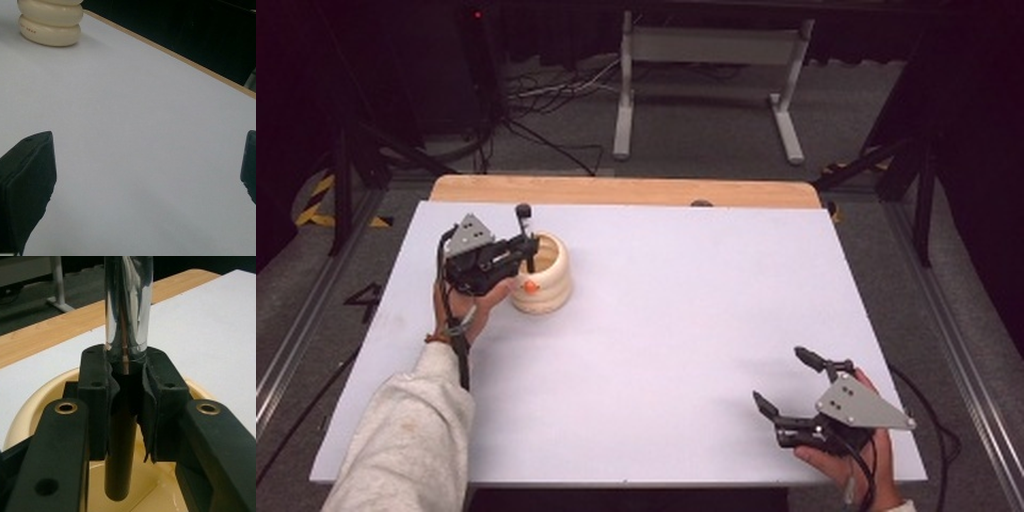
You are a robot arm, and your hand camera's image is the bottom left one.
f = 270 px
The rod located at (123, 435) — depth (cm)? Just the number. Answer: 11.0
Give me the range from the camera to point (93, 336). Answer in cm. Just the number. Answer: 34.1
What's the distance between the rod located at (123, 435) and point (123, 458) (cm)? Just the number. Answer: 1.4
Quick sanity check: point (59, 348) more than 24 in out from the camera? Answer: no
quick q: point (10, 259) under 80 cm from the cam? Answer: no
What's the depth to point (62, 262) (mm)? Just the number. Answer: 2119
